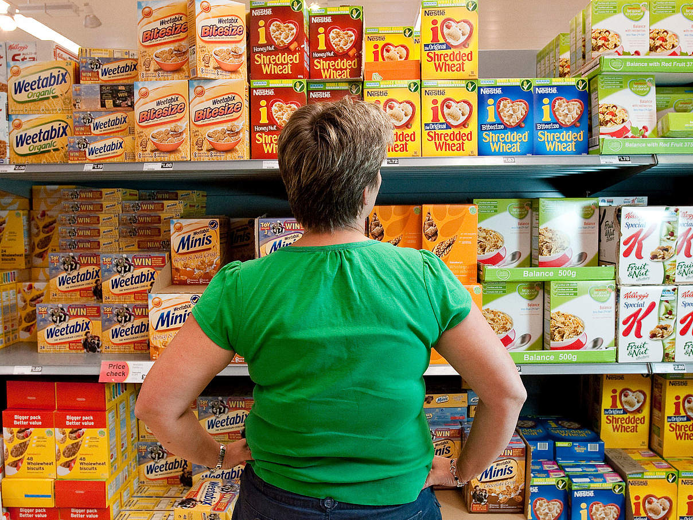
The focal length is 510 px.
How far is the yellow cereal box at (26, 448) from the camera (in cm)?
194.9
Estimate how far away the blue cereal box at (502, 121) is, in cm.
187.3
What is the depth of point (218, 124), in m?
1.820
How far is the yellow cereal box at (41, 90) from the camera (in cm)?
202.5
